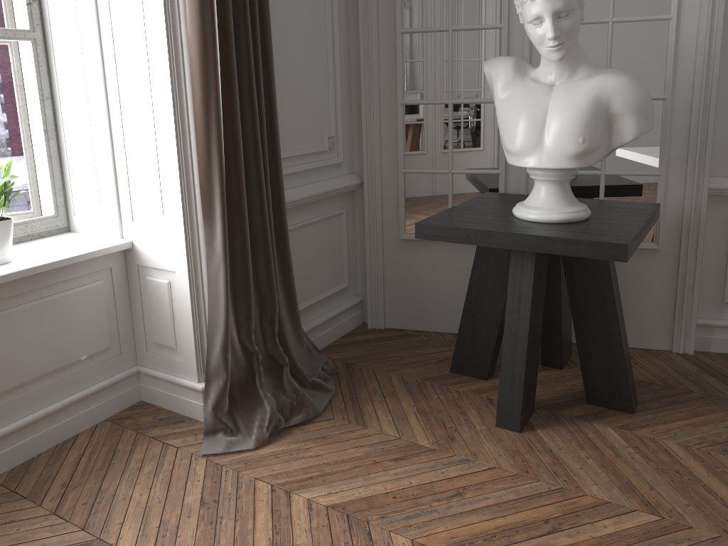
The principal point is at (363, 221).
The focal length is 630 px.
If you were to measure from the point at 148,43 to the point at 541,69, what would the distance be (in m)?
1.44

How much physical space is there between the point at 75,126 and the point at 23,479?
4.27ft

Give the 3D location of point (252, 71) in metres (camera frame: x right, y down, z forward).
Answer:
(-0.41, -0.55, 2.29)

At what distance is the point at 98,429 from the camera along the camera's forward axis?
2412 mm

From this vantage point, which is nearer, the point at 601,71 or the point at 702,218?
the point at 601,71

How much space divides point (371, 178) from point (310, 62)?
2.15 feet

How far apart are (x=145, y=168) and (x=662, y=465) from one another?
6.83 ft

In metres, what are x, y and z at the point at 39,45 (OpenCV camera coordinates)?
(-1.27, -0.69, 2.45)

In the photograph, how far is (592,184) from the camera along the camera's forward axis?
9.48 feet

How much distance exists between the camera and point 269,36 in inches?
94.5

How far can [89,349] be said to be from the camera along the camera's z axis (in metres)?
2.41

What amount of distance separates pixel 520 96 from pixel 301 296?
1341 millimetres

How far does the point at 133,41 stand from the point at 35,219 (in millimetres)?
839

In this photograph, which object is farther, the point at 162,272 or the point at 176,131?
the point at 162,272

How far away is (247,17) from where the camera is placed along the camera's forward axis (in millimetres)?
2255

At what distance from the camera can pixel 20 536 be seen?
184 cm

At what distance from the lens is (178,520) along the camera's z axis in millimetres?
1887

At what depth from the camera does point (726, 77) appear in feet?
8.85

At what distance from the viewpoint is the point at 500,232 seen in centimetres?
219

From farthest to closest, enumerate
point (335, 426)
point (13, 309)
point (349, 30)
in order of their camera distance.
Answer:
point (349, 30)
point (335, 426)
point (13, 309)

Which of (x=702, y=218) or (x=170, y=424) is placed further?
(x=702, y=218)

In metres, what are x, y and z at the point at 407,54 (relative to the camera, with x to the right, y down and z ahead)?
(0.21, -0.80, 3.00)

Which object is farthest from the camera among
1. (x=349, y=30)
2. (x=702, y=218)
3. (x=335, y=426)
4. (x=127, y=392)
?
(x=349, y=30)
